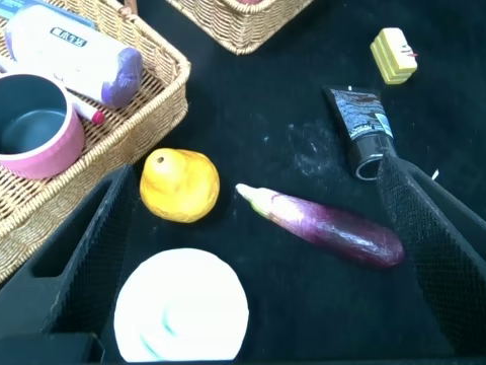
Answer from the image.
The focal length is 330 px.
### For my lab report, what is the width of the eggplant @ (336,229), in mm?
About 38 millimetres.

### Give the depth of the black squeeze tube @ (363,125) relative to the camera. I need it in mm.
352 millimetres from the camera.

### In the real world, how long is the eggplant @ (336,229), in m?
About 0.171 metres, I think.

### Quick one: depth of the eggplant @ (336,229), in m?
Roughly 0.305 metres from the viewpoint.

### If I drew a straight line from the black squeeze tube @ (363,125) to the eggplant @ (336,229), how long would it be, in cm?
My estimate is 12.4 centimetres.

